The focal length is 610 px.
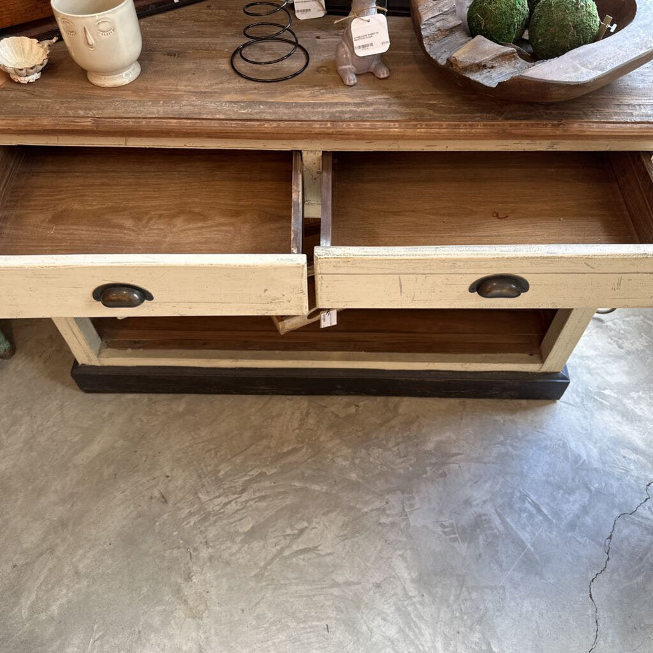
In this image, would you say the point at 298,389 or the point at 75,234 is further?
the point at 298,389

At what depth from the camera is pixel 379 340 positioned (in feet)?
3.94

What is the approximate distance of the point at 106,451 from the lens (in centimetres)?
121

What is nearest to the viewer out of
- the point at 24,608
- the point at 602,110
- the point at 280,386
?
the point at 602,110

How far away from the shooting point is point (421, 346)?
1.19 m

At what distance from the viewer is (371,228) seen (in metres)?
0.94

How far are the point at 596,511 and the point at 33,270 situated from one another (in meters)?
1.03

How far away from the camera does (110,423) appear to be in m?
1.25

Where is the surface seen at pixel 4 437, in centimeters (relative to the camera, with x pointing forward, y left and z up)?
(123, 65, -22)

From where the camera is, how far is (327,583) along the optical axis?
105 cm

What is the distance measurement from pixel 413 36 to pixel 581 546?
3.03 ft

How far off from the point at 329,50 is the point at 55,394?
883mm

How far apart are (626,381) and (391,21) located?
2.86 feet

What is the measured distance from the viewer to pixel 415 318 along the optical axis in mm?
1230

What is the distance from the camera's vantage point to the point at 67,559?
1.08 m

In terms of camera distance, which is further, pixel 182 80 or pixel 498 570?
pixel 498 570

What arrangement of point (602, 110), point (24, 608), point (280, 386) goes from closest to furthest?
point (602, 110)
point (24, 608)
point (280, 386)

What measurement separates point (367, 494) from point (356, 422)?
0.15 meters

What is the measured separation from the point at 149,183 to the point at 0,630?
781 mm

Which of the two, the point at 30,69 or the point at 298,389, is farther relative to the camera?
the point at 298,389

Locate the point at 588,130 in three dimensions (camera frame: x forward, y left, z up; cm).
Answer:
(84, -36, 27)

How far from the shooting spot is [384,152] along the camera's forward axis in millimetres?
1056

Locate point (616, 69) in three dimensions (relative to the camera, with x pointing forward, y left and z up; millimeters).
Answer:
(795, -378, 335)
